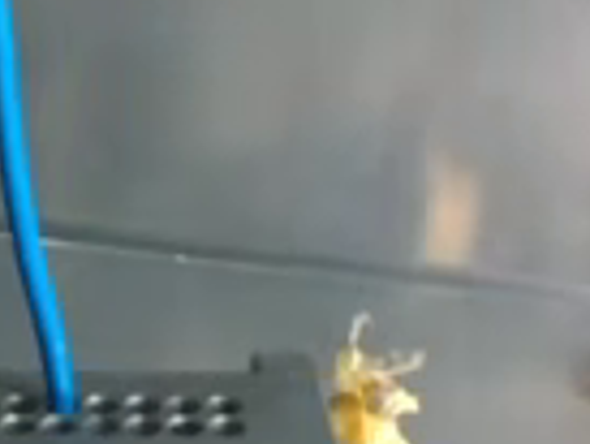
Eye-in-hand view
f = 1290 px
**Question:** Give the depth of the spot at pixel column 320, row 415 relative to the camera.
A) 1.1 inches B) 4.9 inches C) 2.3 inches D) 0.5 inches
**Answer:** B)

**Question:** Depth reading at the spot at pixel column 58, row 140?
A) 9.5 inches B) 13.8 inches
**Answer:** A)

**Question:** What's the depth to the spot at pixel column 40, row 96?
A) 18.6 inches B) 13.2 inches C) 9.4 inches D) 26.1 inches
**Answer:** C)

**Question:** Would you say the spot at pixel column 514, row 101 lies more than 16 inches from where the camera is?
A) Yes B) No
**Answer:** B)

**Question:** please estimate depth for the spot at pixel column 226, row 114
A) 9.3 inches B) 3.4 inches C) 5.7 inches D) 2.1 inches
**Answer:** A)

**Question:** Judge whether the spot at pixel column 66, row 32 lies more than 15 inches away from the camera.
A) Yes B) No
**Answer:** B)

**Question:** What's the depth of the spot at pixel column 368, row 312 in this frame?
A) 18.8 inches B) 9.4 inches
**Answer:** B)

